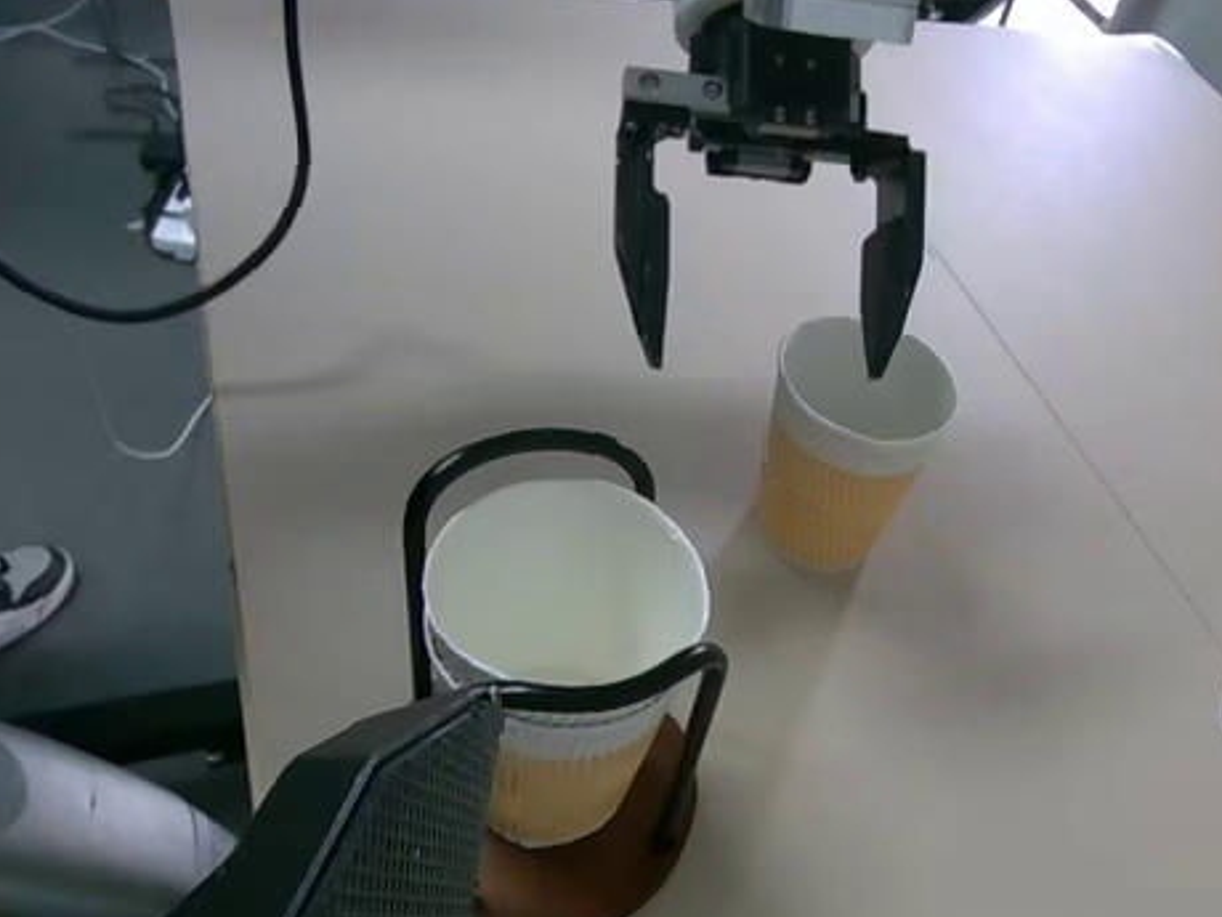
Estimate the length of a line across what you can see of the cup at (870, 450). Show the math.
Actual span: about 6.1 cm
Edges: (769, 434), (926, 459)
Span in pixels = sqrt((926 - 769)^2 + (459 - 434)^2) = 159 px
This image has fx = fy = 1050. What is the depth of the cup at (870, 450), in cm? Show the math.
Depth = focal length * actual span / span in pixels = 1050 * 6.1 / 159 = 40.3 cm
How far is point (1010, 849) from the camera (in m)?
0.38
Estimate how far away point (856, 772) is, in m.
0.38
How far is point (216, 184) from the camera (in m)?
0.50
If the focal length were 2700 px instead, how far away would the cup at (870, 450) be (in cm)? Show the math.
Depth = focal length * actual span / span in pixels = 2700 * 6.1 / 159 = 103.6 cm
